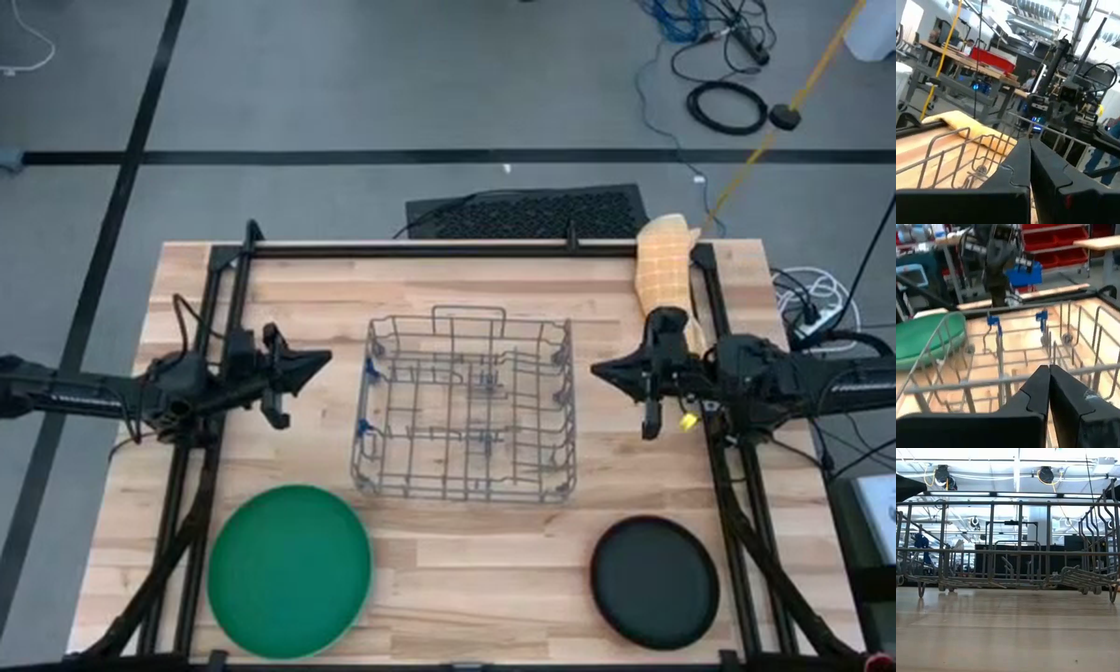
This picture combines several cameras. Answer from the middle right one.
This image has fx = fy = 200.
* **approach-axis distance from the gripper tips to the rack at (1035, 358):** 33cm
